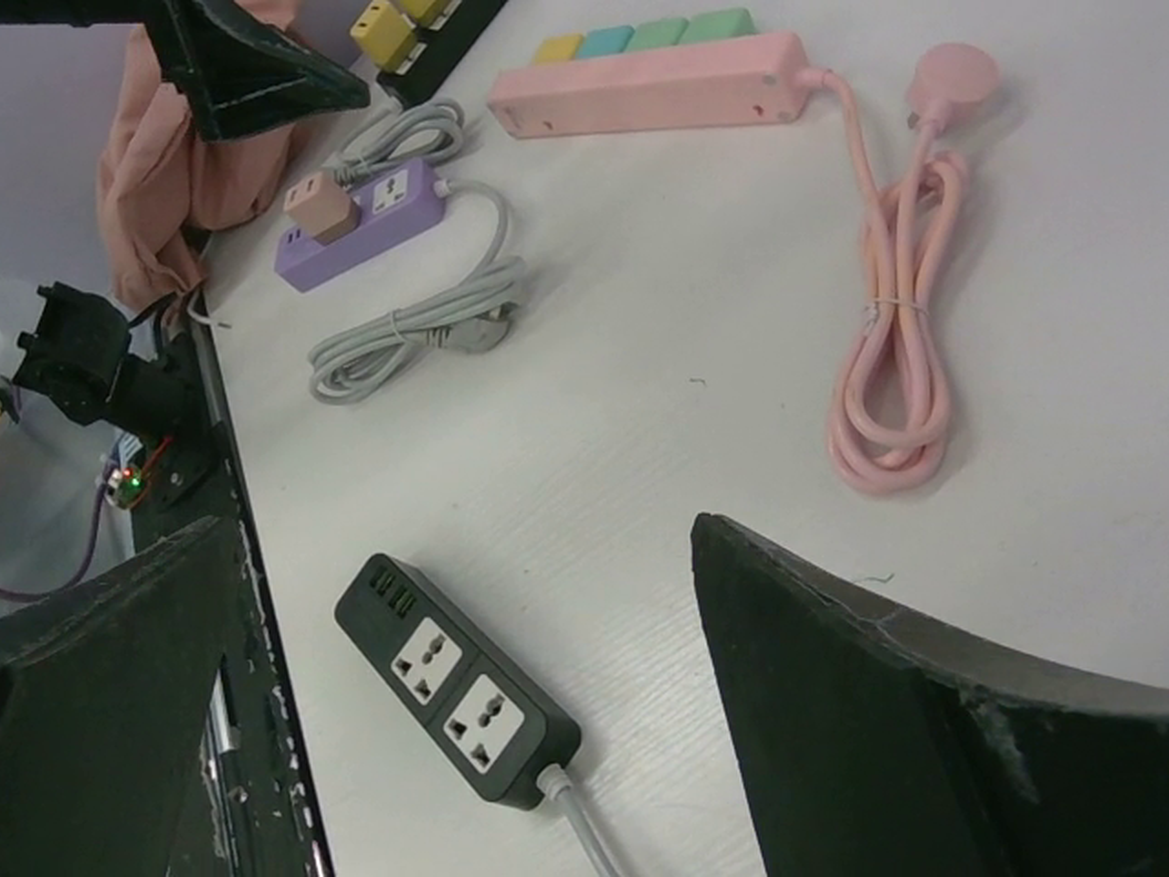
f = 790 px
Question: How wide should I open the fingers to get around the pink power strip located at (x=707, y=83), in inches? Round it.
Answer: 2 inches

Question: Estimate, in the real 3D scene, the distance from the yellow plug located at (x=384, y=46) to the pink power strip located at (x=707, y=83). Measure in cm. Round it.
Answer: 34 centimetres

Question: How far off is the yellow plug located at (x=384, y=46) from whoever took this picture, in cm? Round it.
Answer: 68 centimetres

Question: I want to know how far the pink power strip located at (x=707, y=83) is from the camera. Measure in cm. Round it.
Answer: 46 centimetres

